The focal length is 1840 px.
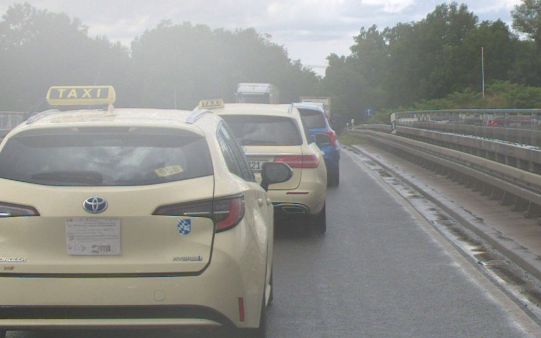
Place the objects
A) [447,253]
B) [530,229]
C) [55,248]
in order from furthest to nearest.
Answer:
[530,229], [447,253], [55,248]

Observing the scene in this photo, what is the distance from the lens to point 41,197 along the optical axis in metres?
9.68

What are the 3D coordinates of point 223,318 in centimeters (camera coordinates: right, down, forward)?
(-25, 78, 966)

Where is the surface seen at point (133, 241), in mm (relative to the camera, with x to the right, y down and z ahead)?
(-714, 372, 9611)

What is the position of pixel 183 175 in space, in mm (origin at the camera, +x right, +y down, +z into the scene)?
(-499, 35, 10621)

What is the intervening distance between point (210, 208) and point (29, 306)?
106 cm

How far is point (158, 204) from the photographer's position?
379 inches

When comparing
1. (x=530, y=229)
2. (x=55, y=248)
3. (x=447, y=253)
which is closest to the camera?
(x=55, y=248)

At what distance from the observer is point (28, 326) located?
31.6 feet

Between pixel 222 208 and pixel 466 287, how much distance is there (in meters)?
5.62

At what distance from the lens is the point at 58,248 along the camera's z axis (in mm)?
9672

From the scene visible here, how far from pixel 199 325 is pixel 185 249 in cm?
41

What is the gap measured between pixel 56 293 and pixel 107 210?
0.50 meters

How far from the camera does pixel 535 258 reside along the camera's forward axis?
16.6m

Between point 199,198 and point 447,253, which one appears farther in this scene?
point 447,253

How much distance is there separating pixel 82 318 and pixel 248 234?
3.18 feet

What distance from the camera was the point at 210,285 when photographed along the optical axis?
961 centimetres

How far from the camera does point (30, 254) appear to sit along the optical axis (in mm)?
9662

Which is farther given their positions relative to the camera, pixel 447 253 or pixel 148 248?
pixel 447 253

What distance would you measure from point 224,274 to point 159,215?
0.46 meters

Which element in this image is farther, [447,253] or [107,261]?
[447,253]

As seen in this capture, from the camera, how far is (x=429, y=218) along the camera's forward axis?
2332 cm

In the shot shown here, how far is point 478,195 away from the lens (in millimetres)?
27318
